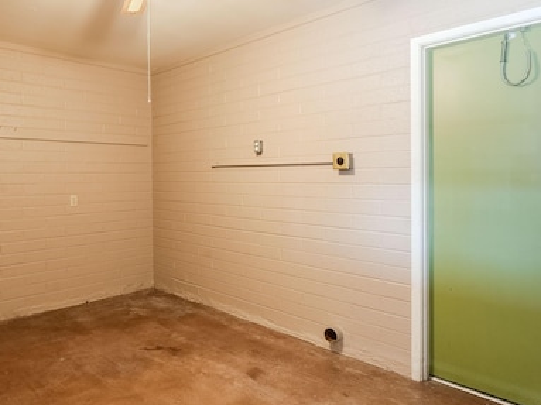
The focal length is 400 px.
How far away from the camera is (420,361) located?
2.79 meters

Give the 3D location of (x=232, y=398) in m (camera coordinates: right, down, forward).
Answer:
(-0.25, 1.18, 2.41)

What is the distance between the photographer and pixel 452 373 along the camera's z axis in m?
2.77

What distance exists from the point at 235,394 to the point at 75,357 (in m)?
1.26

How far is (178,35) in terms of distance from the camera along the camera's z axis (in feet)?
11.1

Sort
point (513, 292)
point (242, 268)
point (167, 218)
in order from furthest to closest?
point (167, 218) → point (242, 268) → point (513, 292)

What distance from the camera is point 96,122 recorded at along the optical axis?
4026 millimetres

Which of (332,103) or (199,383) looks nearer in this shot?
(199,383)

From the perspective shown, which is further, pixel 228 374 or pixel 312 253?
pixel 312 253

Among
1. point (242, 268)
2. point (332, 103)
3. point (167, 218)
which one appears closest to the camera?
point (332, 103)

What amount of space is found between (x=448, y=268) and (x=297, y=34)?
2.04 meters

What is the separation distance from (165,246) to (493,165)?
10.7ft

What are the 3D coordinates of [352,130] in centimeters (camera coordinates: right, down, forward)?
(57, -53, 299)

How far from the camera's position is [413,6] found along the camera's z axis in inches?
106

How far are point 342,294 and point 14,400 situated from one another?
7.55ft

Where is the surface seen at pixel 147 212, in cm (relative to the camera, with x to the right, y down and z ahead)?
(-149, 12, 458)

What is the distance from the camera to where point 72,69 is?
12.4 feet

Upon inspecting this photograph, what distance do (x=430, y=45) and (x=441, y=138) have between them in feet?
1.93

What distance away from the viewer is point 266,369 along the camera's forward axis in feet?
9.27

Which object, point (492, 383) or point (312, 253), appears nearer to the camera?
point (492, 383)

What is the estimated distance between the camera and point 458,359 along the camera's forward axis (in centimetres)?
275

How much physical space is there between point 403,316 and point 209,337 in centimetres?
149

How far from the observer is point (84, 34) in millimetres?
3190
